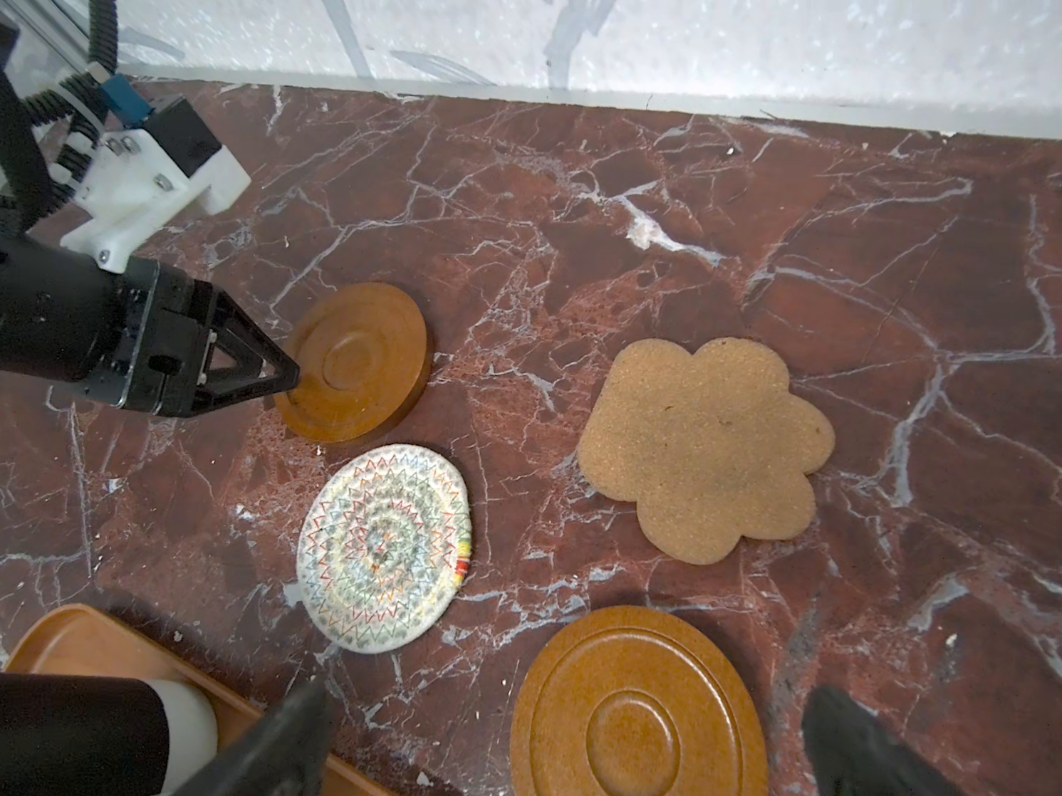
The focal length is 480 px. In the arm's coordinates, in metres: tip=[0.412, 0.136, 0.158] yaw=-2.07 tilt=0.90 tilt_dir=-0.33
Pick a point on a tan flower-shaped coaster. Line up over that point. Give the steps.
Tan flower-shaped coaster: at (703, 443)
Spot straight below the gripper: (620, 676)
Gap right in the image ≈ 0.050 m
Gap up in the image ≈ 0.102 m
Image right, in the arm's axes = (cos(yaw), sin(yaw)) = (cos(-2.07), sin(-2.07)) = (-0.479, -0.878)
Image up, in the arm's axes = (-sin(yaw), cos(yaw)) = (0.878, -0.479)
Move = gap right × image right + gap up × image up = 0.050 × (-0.479, -0.878) + 0.102 × (0.878, -0.479) = (0.066, -0.093) m
Goal = tip + move = (0.412, 0.136) + (0.066, -0.093) = (0.478, 0.043) m
Length of the move = √(0.066² + (-0.093)²) = 0.114 m
Lined up already (within 0.02 m)? 0.114 ≥ 0.02, so no
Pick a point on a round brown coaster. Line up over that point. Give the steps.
Round brown coaster: at (637, 734)
Spot straight below the gripper: (620, 676)
Gap right in the image ≈ 0.006 m
Gap up in the image ≈ -0.022 m
Image right, in the arm's axes = (cos(yaw), sin(yaw)) = (cos(-2.07), sin(-2.07)) = (-0.479, -0.878)
Image up, in the arm's axes = (-sin(yaw), cos(yaw)) = (0.878, -0.479)
Move = gap right × image right + gap up × image up = 0.006 × (-0.479, -0.878) + (-0.022) × (0.878, -0.479) = (-0.022, 0.005) m
Goal = tip + move = (0.412, 0.136) + (-0.022, 0.005) = (0.390, 0.141) m
Length of the move = √((-0.022)² + 0.005²) = 0.023 m
Lined up already (within 0.02 m)? 0.023 ≥ 0.02, so no
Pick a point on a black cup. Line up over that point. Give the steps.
Black cup: at (19, 752)
Spot straight below the gripper: (620, 676)
Gap right in the image ≈ -0.205 m
Gap up in the image ≈ -0.019 m
Image right, in the arm's axes = (cos(yaw), sin(yaw)) = (cos(-2.07), sin(-2.07)) = (-0.479, -0.878)
Image up, in the arm's axes = (-sin(yaw), cos(yaw)) = (0.878, -0.479)
Move = gap right × image right + gap up × image up = -0.205 × (-0.479, -0.878) + (-0.019) × (0.878, -0.479) = (0.082, 0.189) m
Goal = tip + move = (0.412, 0.136) + (0.082, 0.189) = (0.494, 0.325) m
Length of the move = √(0.082² + 0.189²) = 0.206 m
Lined up already (within 0.02 m)? 0.206 ≥ 0.02, so no
